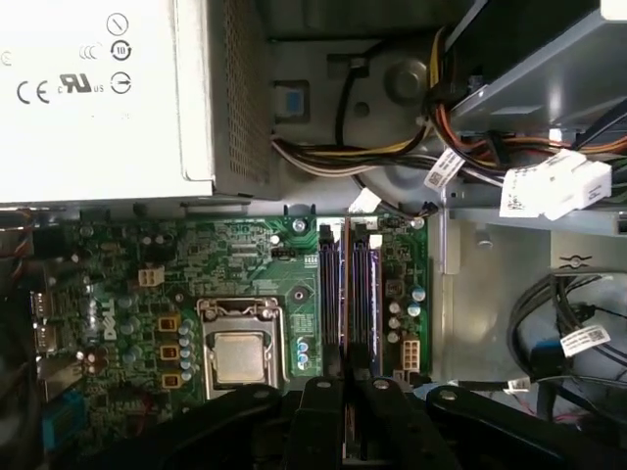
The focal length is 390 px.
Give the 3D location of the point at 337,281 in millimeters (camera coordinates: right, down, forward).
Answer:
(14, 25, 233)

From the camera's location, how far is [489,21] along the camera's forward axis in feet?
0.479

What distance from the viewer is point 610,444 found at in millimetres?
234

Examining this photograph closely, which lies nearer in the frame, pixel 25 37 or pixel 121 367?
pixel 25 37

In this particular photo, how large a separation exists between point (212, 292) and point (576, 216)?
194mm

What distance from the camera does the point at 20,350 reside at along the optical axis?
18.6 cm

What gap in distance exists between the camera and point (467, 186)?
0.238 m

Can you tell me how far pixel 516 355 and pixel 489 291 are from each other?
44mm

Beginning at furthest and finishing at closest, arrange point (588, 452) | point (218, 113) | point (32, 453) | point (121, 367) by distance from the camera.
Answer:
point (121, 367)
point (32, 453)
point (218, 113)
point (588, 452)

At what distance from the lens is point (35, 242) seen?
0.702 ft

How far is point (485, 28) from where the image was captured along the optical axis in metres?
0.149

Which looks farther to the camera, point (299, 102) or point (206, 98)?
point (299, 102)

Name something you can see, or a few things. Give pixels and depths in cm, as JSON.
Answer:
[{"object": "processor socket", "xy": [240, 357], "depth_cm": 24.0}, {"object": "power supply", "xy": [98, 97], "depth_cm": 9.2}]

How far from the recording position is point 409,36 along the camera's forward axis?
231 mm

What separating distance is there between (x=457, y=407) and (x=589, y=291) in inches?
8.45

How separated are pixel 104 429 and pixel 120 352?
54mm

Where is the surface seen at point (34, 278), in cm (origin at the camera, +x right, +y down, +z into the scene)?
(-15.3, 2.2, 21.0)

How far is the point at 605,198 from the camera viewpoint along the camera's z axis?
13.0 centimetres
